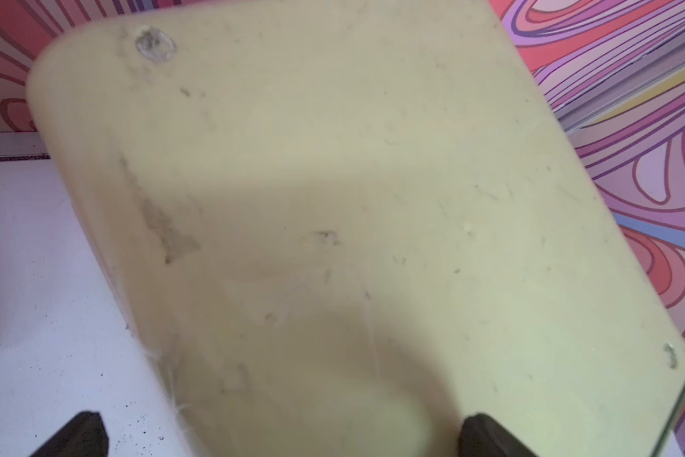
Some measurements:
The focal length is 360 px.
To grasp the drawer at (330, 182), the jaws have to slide right.
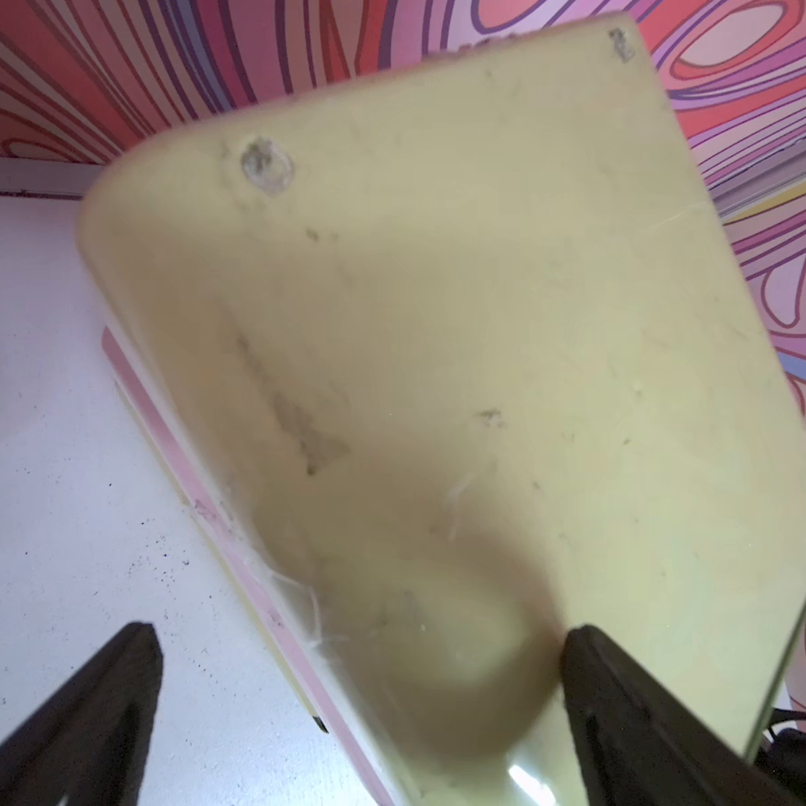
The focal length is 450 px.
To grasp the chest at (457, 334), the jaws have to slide right.
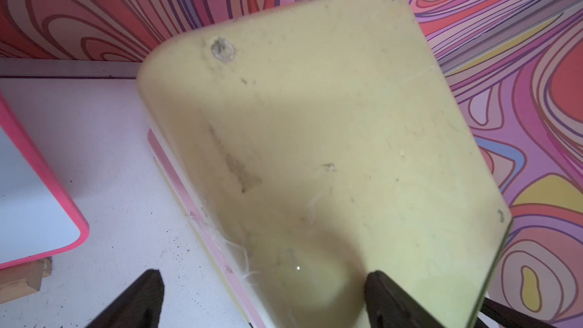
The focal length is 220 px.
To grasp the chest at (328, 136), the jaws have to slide right.
